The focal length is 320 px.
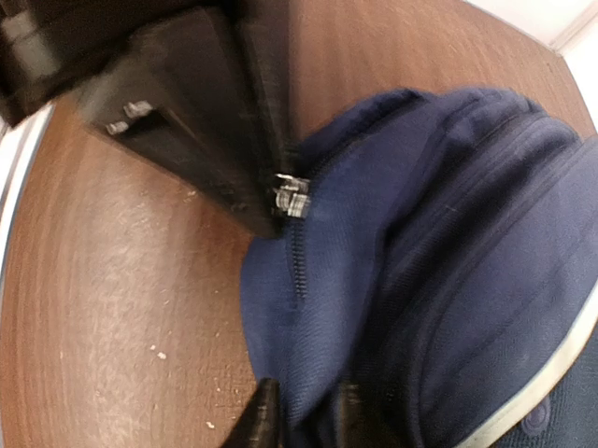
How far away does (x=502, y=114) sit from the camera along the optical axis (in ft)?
0.406

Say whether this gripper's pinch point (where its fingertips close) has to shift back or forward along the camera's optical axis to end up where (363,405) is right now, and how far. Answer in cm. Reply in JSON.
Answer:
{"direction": "back", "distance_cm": 2.0}

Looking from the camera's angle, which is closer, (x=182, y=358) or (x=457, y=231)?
(x=457, y=231)

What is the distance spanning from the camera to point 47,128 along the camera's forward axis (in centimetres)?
18.2

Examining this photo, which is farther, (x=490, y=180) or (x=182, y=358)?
(x=182, y=358)

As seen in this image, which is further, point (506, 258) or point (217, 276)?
point (217, 276)

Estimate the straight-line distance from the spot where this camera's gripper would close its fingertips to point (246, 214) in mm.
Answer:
62

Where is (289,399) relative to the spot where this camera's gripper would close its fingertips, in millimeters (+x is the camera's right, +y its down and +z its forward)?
(-6, -4, -11)

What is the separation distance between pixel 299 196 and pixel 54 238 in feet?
0.575

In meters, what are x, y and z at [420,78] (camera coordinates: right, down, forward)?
(0.113, -0.138, 0.270)

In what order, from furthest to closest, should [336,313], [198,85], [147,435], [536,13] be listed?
[536,13], [147,435], [336,313], [198,85]

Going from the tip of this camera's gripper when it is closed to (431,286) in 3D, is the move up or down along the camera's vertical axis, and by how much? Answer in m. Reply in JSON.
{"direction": "up", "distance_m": 0.034}

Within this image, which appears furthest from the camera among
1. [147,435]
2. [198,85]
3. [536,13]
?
[536,13]

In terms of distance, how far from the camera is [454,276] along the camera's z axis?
3.56 inches

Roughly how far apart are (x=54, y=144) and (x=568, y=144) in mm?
325

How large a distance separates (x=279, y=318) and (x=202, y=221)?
0.337 feet

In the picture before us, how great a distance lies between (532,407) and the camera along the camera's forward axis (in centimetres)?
7.0

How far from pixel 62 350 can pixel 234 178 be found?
0.171 metres

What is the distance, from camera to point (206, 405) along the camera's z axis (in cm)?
15.8

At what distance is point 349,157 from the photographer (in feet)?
0.345

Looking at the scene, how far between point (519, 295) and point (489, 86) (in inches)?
12.16

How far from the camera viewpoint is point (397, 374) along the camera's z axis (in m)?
0.085

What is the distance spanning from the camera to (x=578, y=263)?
0.290 ft

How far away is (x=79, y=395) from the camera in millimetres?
141

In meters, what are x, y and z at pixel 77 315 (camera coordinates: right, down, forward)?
(-0.140, 0.058, 0.155)

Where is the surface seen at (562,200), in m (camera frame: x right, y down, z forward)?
(0.103, -0.009, 0.097)

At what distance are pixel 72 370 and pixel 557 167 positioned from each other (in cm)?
28.1
